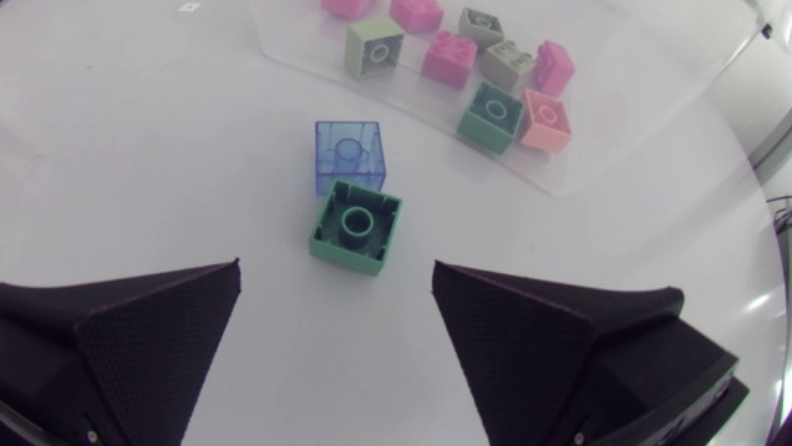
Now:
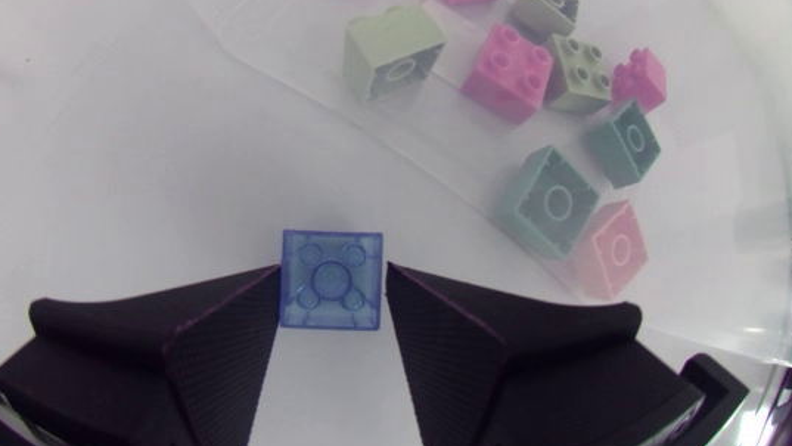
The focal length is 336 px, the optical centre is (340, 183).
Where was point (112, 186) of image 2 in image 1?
[176, 132]
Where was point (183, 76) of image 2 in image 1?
[234, 70]
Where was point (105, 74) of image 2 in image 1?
[168, 71]
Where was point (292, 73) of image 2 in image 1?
[311, 66]
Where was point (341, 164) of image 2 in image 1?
[349, 110]
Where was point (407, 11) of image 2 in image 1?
[381, 19]
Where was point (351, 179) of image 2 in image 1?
[357, 117]
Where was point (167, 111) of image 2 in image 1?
[223, 88]
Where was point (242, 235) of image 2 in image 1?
[284, 151]
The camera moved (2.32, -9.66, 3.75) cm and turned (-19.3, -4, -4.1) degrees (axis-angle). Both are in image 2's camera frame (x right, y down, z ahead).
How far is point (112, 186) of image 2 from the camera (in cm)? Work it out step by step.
Same point in image 1: (176, 132)
Lens distortion: too large to triangulate
Depth ≈ 12.7 cm
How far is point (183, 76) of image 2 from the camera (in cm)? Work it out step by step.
Same point in image 1: (234, 70)
Lens distortion: too large to triangulate
Depth ≈ 13.8 cm
